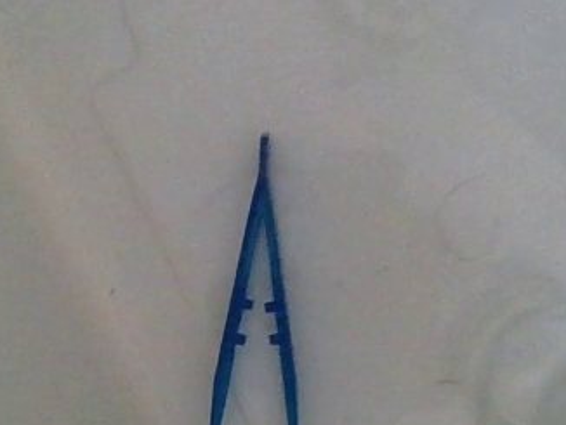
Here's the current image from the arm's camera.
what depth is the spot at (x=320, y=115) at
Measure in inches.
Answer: Approximately 7.5 inches
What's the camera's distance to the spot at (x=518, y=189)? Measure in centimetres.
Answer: Approximately 18.5 centimetres
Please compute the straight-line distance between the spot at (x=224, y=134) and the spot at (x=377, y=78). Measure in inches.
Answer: Approximately 1.8 inches
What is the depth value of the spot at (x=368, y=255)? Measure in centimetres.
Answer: Approximately 19.1 centimetres
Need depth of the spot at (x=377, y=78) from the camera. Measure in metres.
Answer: Approximately 0.187 metres
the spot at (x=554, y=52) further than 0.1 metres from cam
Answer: Yes
